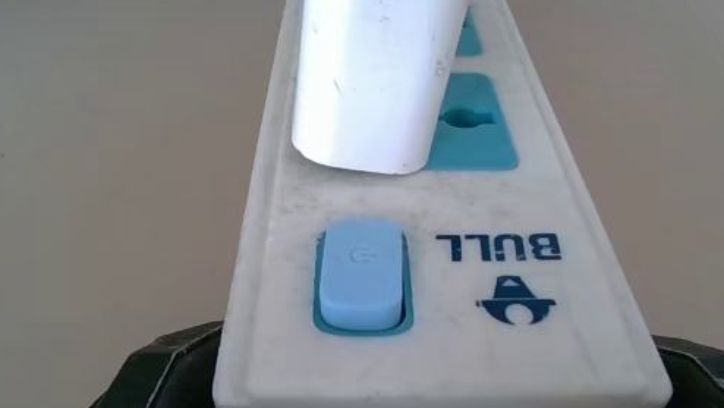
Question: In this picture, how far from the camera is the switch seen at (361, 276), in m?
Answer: 0.077 m

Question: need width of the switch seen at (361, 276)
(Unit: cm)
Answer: 1.1 cm

